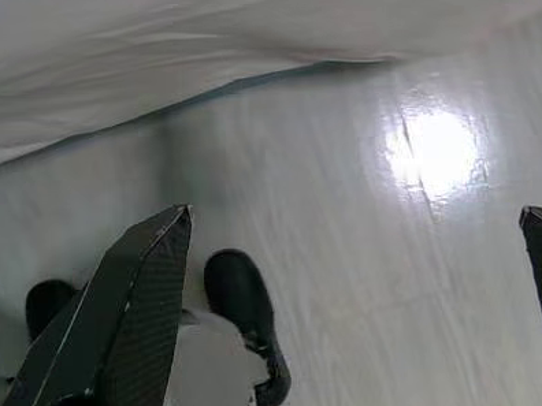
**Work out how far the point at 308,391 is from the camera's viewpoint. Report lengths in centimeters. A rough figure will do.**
Roughly 66 cm from the viewpoint.

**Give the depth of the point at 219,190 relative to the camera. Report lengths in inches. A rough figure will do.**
Estimated at 26 in.

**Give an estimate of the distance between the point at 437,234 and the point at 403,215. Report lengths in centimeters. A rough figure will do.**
About 5 cm apart.

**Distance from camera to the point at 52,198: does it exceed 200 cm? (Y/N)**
N

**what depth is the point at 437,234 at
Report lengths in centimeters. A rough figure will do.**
I'd estimate 64 cm.

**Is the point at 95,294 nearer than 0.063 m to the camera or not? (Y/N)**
N

